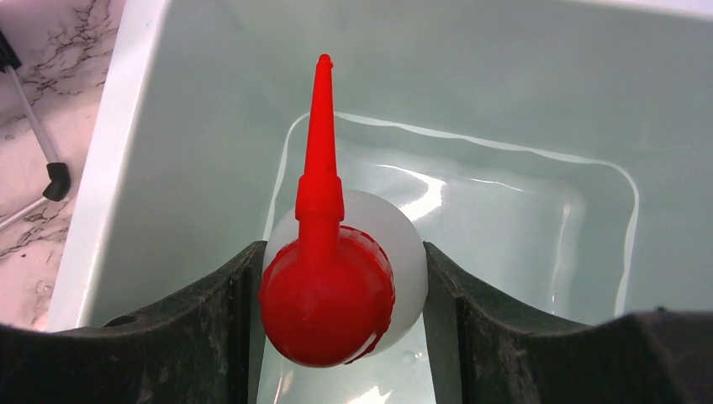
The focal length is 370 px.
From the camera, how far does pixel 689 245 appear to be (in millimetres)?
148

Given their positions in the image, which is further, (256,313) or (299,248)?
(256,313)

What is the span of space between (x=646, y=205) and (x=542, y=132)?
6.5 centimetres

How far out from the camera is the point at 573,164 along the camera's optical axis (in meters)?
0.18

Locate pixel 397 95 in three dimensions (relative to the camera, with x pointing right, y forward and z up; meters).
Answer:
(0.017, 0.161, 0.048)

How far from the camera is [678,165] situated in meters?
0.15

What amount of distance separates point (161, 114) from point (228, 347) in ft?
0.21

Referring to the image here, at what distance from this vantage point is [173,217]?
114 mm

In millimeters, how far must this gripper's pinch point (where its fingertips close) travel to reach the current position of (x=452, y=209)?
96

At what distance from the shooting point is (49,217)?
9.58 inches

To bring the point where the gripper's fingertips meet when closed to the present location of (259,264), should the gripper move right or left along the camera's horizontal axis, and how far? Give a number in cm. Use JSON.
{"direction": "left", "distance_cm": 2.8}

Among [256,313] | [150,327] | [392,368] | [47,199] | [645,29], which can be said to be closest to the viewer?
[150,327]

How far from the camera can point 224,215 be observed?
5.90 inches

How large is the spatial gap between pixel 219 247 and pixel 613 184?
192 mm

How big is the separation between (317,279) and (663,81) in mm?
115

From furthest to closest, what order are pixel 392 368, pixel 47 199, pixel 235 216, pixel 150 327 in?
pixel 47 199 > pixel 392 368 > pixel 235 216 > pixel 150 327

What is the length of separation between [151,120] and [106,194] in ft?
0.07

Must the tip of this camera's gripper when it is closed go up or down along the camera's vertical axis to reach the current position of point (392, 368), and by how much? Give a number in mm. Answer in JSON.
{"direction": "down", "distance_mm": 80}

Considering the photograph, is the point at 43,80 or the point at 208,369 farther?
the point at 43,80

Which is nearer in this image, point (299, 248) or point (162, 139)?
point (299, 248)

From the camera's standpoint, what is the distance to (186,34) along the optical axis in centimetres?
10.1

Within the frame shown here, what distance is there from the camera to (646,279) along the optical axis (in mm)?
165

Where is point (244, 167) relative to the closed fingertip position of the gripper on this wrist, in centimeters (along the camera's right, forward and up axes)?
(-4.5, 1.0, 3.5)

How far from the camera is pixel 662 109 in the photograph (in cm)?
12.0

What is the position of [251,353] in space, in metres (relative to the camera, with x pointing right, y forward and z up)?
(-0.032, 0.110, -0.045)

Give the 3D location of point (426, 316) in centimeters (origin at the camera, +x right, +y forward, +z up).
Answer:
(2.3, 12.2, -3.8)

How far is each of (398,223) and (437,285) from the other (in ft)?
0.08
